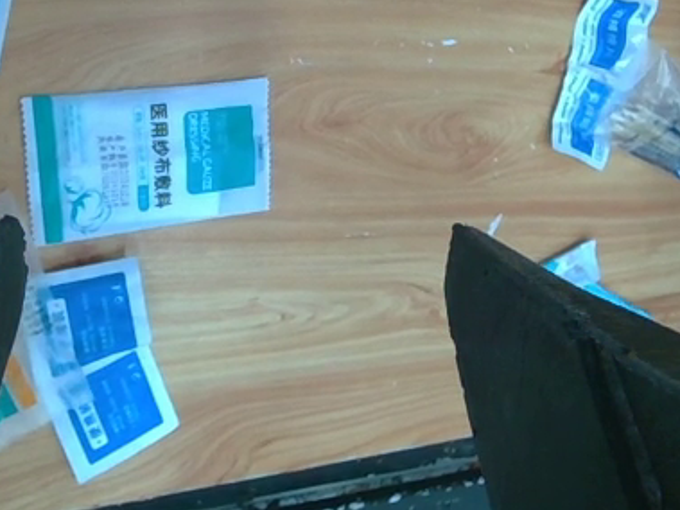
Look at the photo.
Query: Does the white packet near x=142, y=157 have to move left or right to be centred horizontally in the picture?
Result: right
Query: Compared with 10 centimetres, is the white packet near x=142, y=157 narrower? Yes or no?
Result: yes
